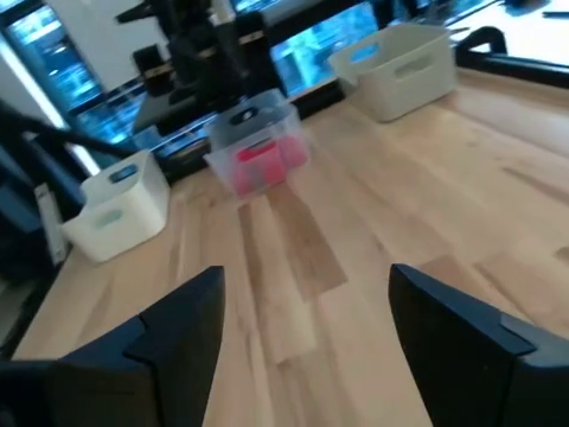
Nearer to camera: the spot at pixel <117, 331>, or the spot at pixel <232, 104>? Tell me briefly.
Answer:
The closer one is the spot at pixel <117, 331>.
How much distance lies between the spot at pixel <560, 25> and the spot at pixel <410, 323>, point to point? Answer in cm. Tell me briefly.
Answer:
It comes to 340.3 centimetres.
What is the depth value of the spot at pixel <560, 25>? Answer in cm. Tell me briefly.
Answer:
Depth: 263.9 centimetres.
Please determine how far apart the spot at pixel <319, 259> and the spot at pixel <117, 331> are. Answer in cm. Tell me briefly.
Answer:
Somewhere around 31.2 centimetres.
